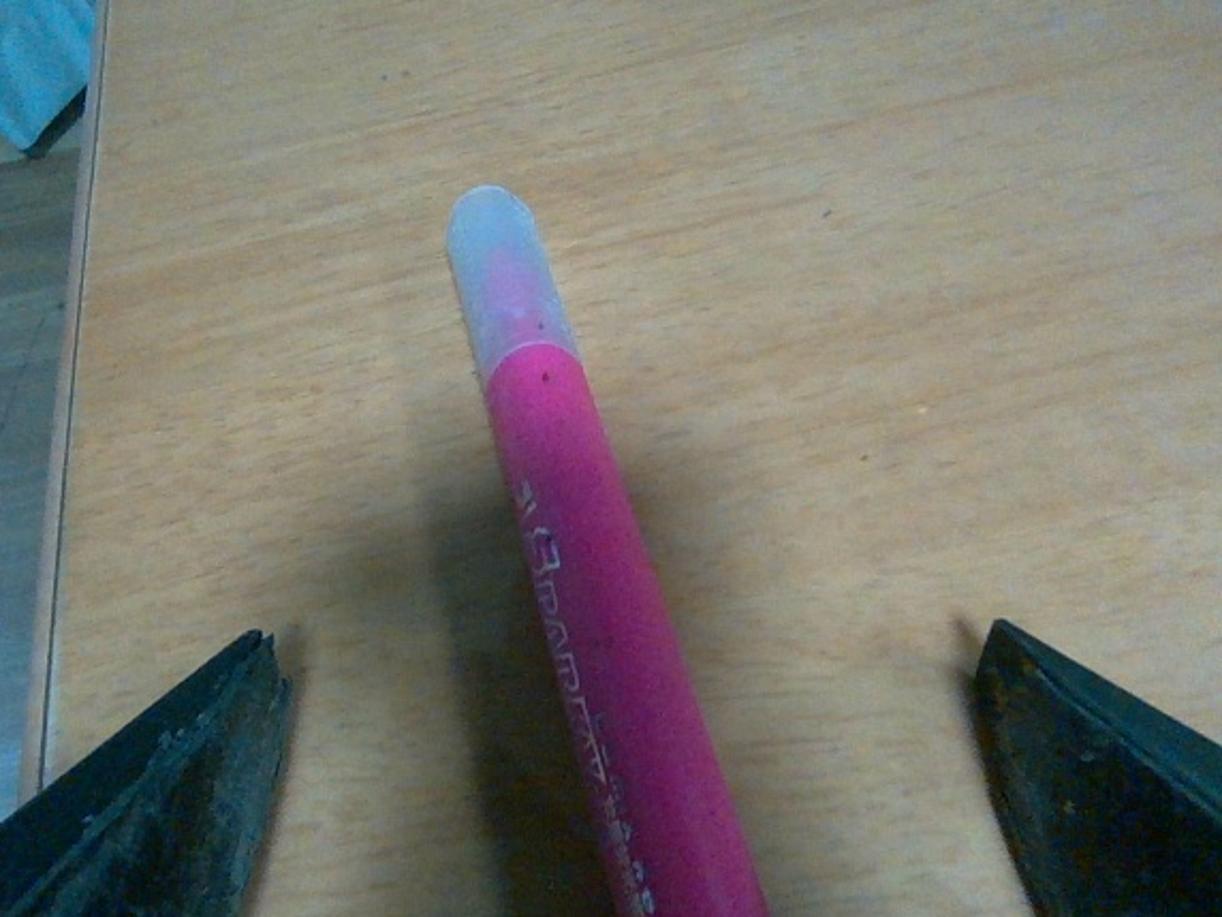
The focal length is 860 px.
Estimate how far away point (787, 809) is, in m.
0.096
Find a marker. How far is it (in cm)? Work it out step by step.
Pixel: (592, 616)
Endpoints: (544, 621), (658, 584)
Apparent size = sqrt((658 - 544)**2 + (621 - 584)**2) = 120 px
Actual size ~ 1.3 cm
Distance = focal length * actual size / apparent size = 860 * 1.3 / 120 = 9.3 cm
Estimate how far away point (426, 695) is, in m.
0.107
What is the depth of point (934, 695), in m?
0.101
